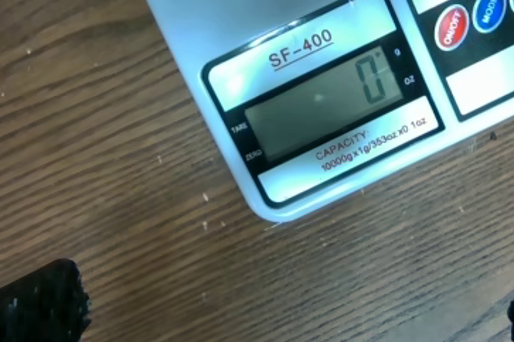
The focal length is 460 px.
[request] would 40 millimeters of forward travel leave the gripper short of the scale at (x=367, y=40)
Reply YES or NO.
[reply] YES
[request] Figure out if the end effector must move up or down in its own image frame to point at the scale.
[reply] Up.
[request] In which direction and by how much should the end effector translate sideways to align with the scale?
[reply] That's 20 millimeters right.
